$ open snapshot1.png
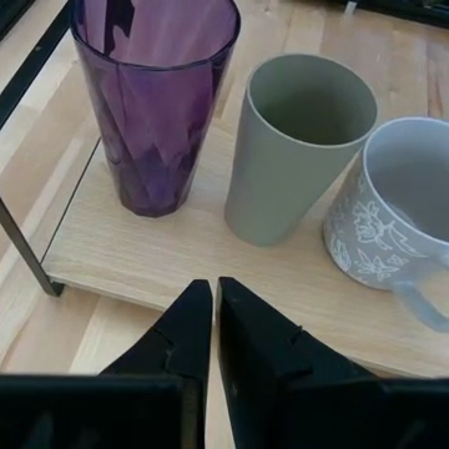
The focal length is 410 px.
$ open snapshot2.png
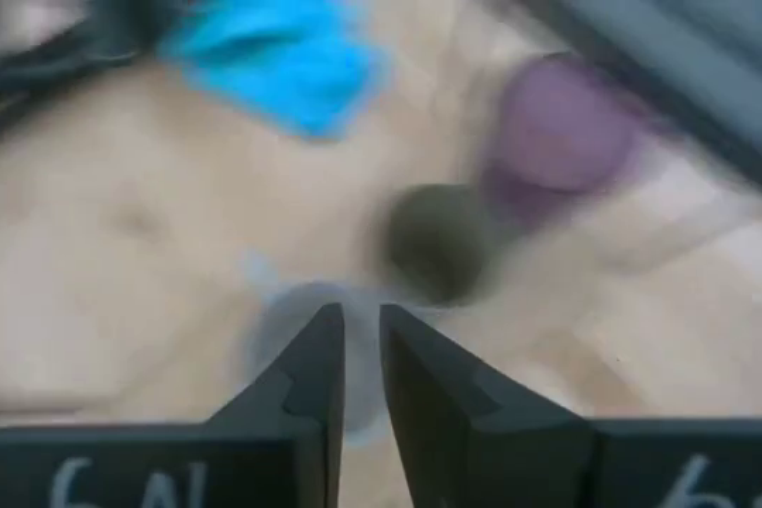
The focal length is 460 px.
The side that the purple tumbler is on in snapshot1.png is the left.
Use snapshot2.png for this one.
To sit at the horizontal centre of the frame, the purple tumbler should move left.
